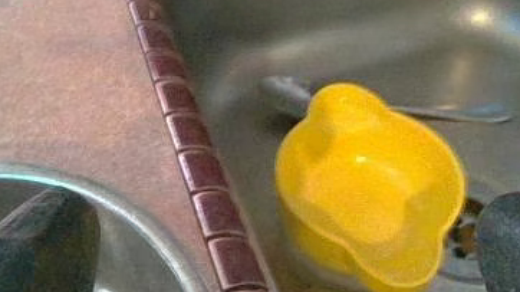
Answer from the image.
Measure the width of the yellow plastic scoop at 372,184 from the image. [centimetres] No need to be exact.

10 cm.

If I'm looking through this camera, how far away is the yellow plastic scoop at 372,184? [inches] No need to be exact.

14 in.

